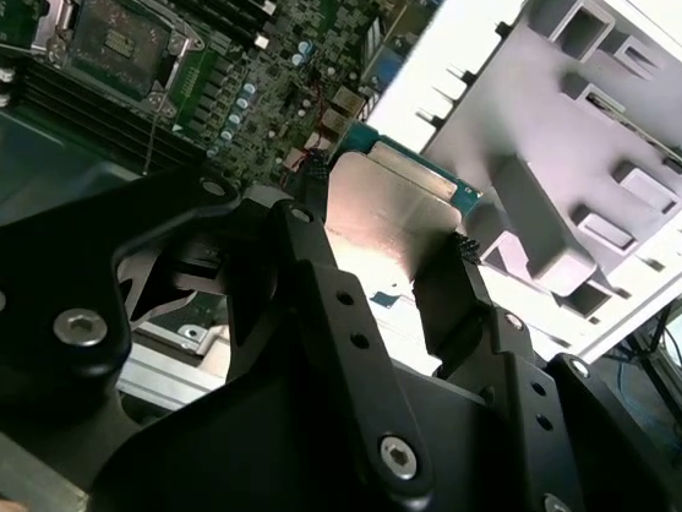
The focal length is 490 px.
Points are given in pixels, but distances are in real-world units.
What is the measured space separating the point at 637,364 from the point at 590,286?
0.94m

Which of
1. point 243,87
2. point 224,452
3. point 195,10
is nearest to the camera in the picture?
point 224,452

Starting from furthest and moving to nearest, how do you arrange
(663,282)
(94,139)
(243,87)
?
(663,282), (94,139), (243,87)

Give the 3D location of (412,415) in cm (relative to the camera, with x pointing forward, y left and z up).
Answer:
(7.0, -1.0, -2.3)

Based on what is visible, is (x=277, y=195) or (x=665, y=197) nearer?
(x=277, y=195)

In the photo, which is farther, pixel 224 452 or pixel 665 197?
pixel 665 197

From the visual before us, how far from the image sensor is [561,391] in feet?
0.35

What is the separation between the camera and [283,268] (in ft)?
0.31

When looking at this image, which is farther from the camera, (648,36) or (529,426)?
(648,36)

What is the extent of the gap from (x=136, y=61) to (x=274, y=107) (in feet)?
0.33

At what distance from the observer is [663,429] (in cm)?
182.9

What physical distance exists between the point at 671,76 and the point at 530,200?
0.14 meters

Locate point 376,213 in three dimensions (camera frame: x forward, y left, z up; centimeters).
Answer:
(14.4, -1.1, 1.3)

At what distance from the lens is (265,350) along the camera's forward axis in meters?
0.09

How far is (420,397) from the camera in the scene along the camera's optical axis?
83 mm

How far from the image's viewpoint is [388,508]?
58 mm

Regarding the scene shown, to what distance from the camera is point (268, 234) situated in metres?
0.11

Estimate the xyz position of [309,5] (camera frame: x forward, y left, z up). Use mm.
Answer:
(320, 21, 166)

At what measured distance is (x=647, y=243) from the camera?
1.427 feet

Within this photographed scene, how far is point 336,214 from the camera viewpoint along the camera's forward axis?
0.14 metres

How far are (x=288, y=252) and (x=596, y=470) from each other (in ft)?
0.24

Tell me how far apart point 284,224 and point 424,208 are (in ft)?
0.18
